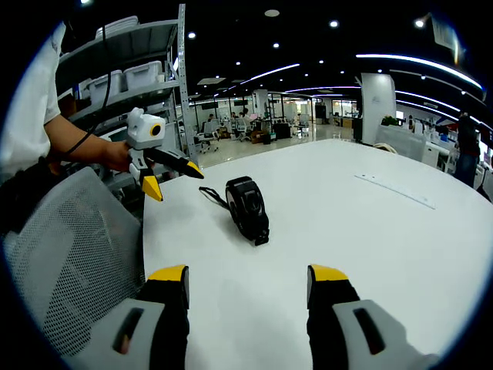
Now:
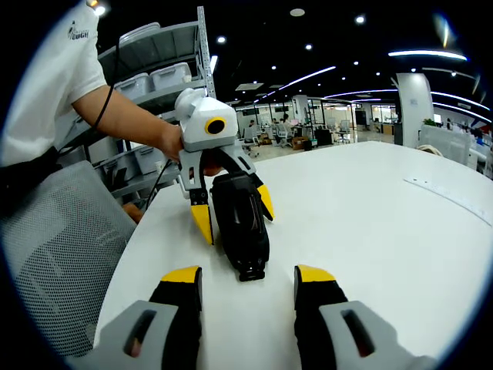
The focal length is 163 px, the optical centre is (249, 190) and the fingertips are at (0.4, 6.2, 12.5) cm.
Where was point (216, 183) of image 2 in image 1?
[232, 184]
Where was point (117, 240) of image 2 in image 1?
[127, 238]
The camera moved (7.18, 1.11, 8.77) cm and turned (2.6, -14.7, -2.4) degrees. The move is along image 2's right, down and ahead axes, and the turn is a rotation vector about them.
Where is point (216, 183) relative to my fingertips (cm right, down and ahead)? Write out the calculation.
Same point in image 1: (232, 184)
Lens distortion: small
With the camera's turn undone = (232, 184) rotated by (-2.6, 14.7, 2.4) degrees = (274, 192)
Shift in x = 274 - 216 = 58 px
Pixels from centre = 274 - 249 = 25 px
Depth = (focal length · move right - pixels from centre · move ahead) / shift = (163 · 7.18 - 25 · 8.77) / 58 = (1170.34 - 219.25) / 58 = 951.09 / 58 = 16.4 cm
Right of the camera = (x - centre x) · depth / focal length = (216 - 249) · 16.4 / 163 = -3.3 cm
Down from the camera = (y - centre y) · depth / focal length = (183 - 190) · 16.4 / 163 = -0.7 cm
Offset = (right, down, depth) - fingertips = (-3.3, -0.7, 16.4) - (0.4, 6.2, 12.5) = (-3.7, -6.9, 3.9) cm
If I closed now, would that point be between the fingertips? no
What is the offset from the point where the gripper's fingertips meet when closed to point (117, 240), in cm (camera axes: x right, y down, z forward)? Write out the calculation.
Same point in image 1: (127, 238)
Lens distortion: too large to triangulate
Estimated depth ≈ 21.8 cm
Right of the camera ≈ -24.3 cm
Down from the camera ≈ 9.1 cm
Offset = (right, down, depth) - fingertips = (-24.3, 9.1, 21.8) - (0.4, 6.2, 12.5) = (-24.7, 2.9, 9.3) cm
If I closed now, would that point be between the fingertips? no
